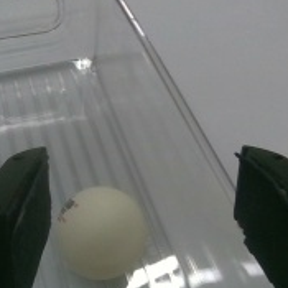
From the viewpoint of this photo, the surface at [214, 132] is 234 mm away.
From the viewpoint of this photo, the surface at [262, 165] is 91 mm away.
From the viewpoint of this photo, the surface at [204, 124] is 237 mm away.
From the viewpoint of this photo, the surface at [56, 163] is 205 mm away.
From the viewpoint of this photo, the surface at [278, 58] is 286 mm away.
